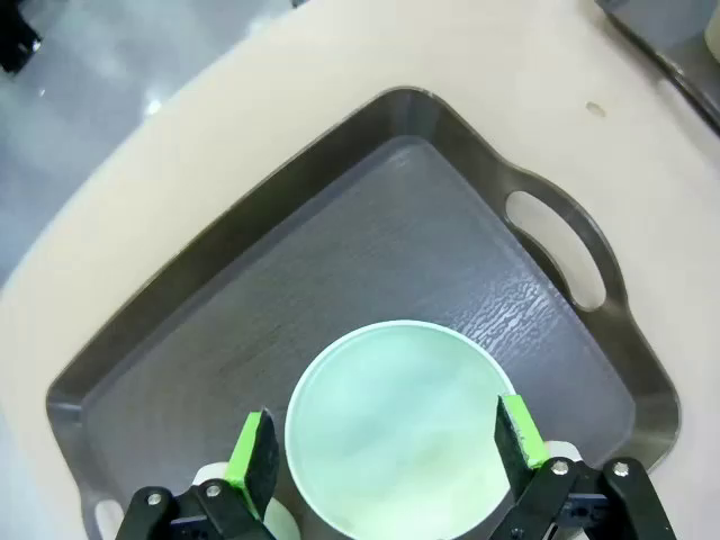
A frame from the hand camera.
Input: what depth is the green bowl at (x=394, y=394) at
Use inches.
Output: Around 8.6 in.
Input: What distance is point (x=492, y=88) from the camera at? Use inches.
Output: Around 10.3 in.
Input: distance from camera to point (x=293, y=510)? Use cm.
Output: Around 22.9 cm.
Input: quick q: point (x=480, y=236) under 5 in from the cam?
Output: No.
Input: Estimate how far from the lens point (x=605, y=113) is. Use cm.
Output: Around 24.3 cm.
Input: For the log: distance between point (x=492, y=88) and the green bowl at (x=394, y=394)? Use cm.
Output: Around 21.9 cm.
